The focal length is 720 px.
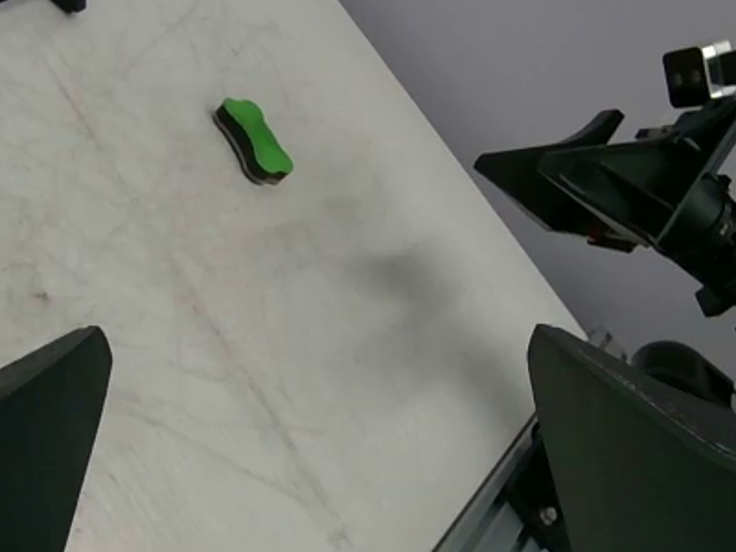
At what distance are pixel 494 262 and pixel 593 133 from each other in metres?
0.296

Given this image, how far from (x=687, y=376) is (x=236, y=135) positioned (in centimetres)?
38.8

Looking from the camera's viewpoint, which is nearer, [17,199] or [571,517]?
[571,517]

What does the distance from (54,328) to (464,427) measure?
0.334 m

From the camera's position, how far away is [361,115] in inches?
29.96

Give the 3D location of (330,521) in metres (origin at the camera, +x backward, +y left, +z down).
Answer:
(-0.411, 0.024, 0.143)

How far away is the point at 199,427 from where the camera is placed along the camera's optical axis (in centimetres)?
38.0

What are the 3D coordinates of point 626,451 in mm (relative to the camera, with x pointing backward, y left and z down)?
(-103, -36, 25)

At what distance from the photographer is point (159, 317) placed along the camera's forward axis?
1.309 feet

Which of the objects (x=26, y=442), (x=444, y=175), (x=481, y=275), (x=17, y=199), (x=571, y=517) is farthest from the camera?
(x=444, y=175)

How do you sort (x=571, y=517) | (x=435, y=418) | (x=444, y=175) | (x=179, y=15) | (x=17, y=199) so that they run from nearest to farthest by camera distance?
(x=571, y=517), (x=17, y=199), (x=435, y=418), (x=179, y=15), (x=444, y=175)

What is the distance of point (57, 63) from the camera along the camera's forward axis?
0.455 metres

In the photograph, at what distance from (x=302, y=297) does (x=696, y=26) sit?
57.2 cm

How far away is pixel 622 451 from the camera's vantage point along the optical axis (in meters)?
0.105

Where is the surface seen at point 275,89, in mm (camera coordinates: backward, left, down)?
(-657, 92, -176)

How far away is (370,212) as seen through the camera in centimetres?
65.3

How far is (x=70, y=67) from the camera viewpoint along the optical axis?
18.20 inches

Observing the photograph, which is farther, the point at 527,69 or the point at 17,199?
the point at 527,69

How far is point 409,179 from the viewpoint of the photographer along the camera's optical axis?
756 mm

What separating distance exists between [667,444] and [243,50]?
0.630 meters

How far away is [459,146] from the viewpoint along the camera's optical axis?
0.944 meters

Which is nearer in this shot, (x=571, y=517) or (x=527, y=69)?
(x=571, y=517)

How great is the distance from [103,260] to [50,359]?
0.973 feet
